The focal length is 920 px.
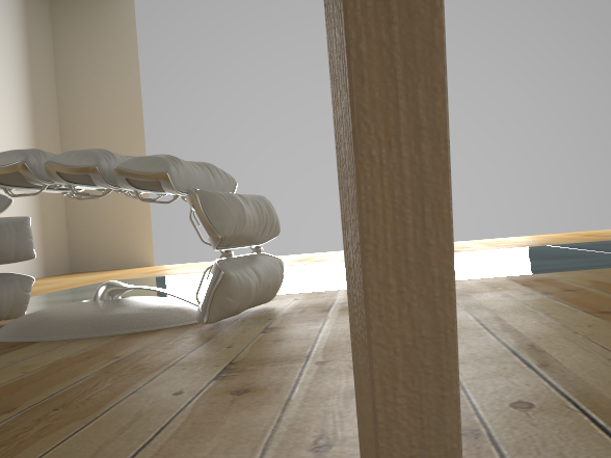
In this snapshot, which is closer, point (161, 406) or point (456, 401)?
point (456, 401)

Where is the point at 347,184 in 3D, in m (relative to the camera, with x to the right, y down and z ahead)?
(0.01, -0.01, 0.30)

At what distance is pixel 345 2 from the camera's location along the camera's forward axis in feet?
0.92

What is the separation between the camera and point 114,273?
681 centimetres

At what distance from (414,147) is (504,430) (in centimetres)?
59

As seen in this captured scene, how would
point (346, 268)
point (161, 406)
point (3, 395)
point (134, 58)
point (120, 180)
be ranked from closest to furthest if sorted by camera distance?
point (346, 268) → point (161, 406) → point (3, 395) → point (120, 180) → point (134, 58)

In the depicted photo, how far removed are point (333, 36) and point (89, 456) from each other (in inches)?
26.3

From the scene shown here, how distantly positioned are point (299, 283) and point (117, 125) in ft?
16.4

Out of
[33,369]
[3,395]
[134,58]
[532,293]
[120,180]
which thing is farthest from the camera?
[134,58]

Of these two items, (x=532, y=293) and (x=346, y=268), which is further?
(x=532, y=293)

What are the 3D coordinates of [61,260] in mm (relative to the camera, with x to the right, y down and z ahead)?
(-2061, 263, 7960)

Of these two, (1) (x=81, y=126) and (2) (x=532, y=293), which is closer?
(2) (x=532, y=293)

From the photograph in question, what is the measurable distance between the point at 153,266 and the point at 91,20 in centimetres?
221

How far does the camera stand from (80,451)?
90 centimetres

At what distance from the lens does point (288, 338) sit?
1.70m

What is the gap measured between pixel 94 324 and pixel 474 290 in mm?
988

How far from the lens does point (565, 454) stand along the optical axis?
2.37ft

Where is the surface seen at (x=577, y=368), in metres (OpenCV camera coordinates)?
(0.33, 0.17, 1.11)

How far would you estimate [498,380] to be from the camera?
1.07m

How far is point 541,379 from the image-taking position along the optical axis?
1.05 metres

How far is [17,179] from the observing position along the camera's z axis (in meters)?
2.10

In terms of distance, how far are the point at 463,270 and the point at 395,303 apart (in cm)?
317

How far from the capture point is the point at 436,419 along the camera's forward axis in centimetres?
30
